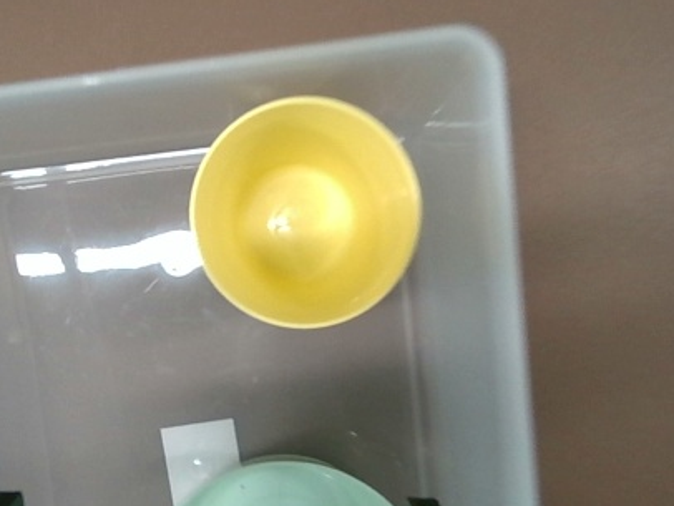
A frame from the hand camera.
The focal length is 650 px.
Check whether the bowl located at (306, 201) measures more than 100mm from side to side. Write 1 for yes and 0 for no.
0
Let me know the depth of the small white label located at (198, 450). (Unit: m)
0.309m.
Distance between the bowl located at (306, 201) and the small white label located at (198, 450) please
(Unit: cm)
I'd say 12.9cm.
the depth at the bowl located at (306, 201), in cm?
About 29.7cm.
